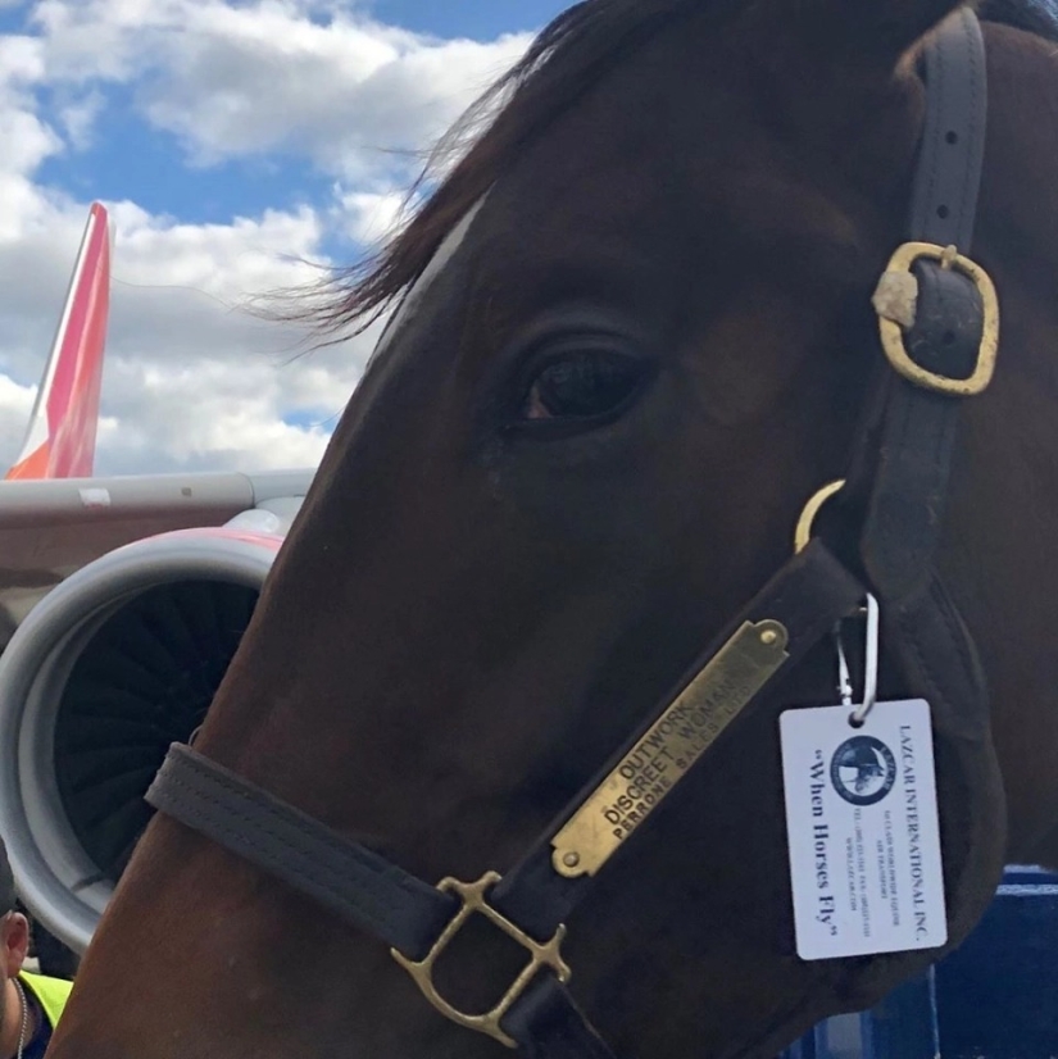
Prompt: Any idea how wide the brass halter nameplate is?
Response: 1.9 cm

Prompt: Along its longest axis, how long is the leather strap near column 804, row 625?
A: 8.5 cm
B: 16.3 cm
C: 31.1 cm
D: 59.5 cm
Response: B: 16.3 cm

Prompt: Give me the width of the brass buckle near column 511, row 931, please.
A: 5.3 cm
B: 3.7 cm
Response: A: 5.3 cm

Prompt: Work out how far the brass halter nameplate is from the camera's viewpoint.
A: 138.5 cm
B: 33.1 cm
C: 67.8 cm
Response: C: 67.8 cm

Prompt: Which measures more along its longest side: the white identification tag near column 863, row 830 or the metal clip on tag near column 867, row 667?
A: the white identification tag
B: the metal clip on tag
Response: A: the white identification tag

